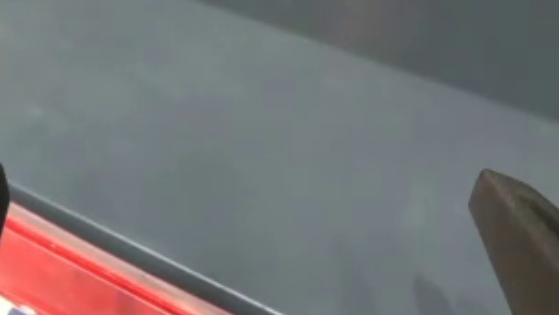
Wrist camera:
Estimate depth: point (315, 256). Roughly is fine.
0.19 metres.
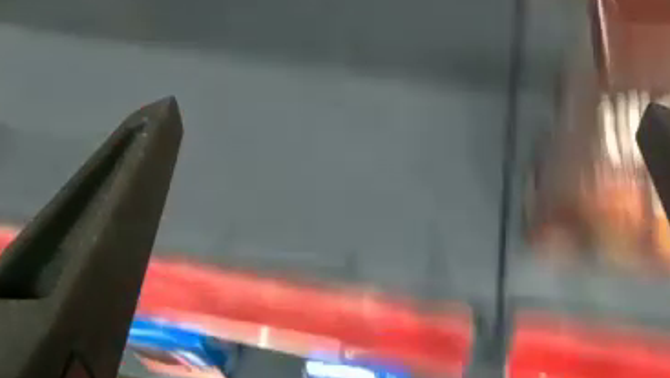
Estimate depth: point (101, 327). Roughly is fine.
0.09 metres.
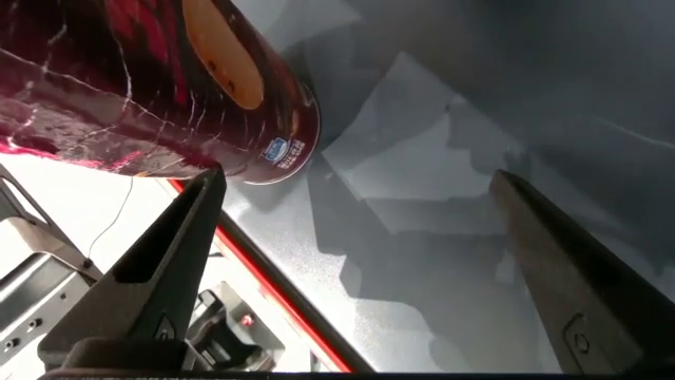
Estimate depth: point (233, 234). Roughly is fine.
0.20 metres.
